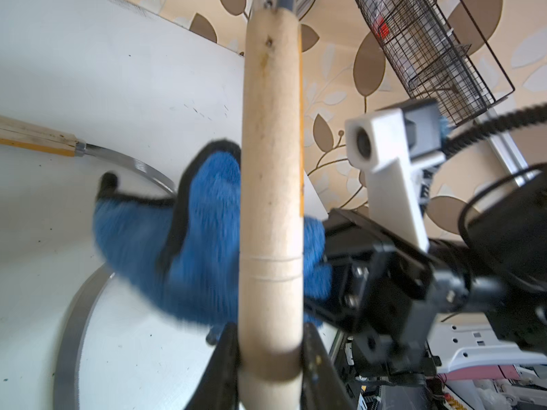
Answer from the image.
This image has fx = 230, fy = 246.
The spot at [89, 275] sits 21.0 cm from the camera.
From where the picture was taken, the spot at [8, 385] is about 15.4 cm away.
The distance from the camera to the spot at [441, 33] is 48.3 cm.
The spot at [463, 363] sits 35.0 cm from the camera.
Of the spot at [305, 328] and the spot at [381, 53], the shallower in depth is the spot at [305, 328].
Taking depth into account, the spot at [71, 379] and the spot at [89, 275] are 7.5 cm apart.
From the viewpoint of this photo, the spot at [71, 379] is 17.4 cm away.
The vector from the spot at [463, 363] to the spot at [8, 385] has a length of 51.9 cm.
